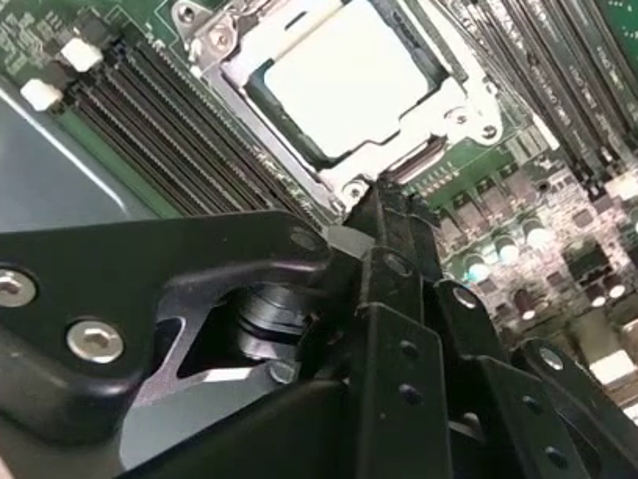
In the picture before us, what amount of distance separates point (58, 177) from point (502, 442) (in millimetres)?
185

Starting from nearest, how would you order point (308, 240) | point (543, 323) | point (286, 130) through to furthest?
point (308, 240)
point (286, 130)
point (543, 323)

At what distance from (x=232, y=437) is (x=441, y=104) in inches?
6.30

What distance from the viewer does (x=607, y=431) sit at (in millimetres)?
99

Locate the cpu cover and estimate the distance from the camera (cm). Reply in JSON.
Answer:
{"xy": [465, 99], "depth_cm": 20.8}

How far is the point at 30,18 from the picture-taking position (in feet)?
0.674

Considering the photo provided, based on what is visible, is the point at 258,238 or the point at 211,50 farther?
the point at 211,50

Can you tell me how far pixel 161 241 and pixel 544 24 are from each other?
158mm

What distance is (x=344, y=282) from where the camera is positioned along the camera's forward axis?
117 millimetres

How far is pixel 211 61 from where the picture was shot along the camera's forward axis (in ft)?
0.674

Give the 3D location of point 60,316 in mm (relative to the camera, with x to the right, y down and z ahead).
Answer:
(-30, 9, 72)

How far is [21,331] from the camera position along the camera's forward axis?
68 mm

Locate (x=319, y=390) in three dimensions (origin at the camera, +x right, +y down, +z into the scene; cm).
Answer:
(0.0, 2.1, 8.4)

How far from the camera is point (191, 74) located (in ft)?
0.698

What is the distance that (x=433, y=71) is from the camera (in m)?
0.204

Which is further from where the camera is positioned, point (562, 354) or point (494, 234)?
point (494, 234)

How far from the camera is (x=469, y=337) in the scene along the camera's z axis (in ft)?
0.358
